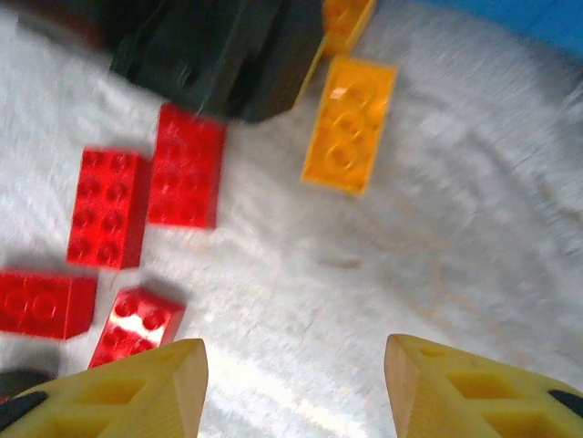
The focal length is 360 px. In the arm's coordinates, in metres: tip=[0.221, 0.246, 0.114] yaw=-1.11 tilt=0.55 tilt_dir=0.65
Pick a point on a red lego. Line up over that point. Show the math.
Red lego: at (107, 225)
Spot straight below the gripper: (317, 303)
Error right in the picture ≈ -0.106 m
Error up in the picture ≈ 0.043 m
Picture right, in the arm's axes = (cos(yaw), sin(yaw)) = (cos(-1.11), sin(-1.11)) = (0.445, -0.896)
Picture up, in the arm's axes = (-sin(yaw), cos(yaw)) = (0.896, 0.445)
Move = error right × picture right + error up × picture up = -0.106 × (0.445, -0.896) + 0.043 × (0.896, 0.445) = (-0.009, 0.114) m
New position = tip + move = (0.221, 0.246) + (-0.009, 0.114) = (0.212, 0.360) m
Distance to move = √((-0.009)² + 0.114²) = 0.114 m
Lined up already (within 0.02 m)? 0.114 ≥ 0.02, so no
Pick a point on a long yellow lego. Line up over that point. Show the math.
Long yellow lego: at (357, 93)
Spot straight below the gripper: (317, 303)
Error right in the picture ≈ 0.024 m
Error up in the picture ≈ 0.105 m
Picture right, in the arm's axes = (cos(yaw), sin(yaw)) = (cos(-1.11), sin(-1.11)) = (0.445, -0.896)
Picture up, in the arm's axes = (-sin(yaw), cos(yaw)) = (0.896, 0.445)
Move = error right × picture right + error up × picture up = 0.024 × (0.445, -0.896) + 0.105 × (0.896, 0.445) = (0.105, 0.025) m
New position = tip + move = (0.221, 0.246) + (0.105, 0.025) = (0.326, 0.271) m
Distance to move = √(0.105² + 0.025²) = 0.108 m
Lined up already (within 0.02 m)? 0.108 ≥ 0.02, so no
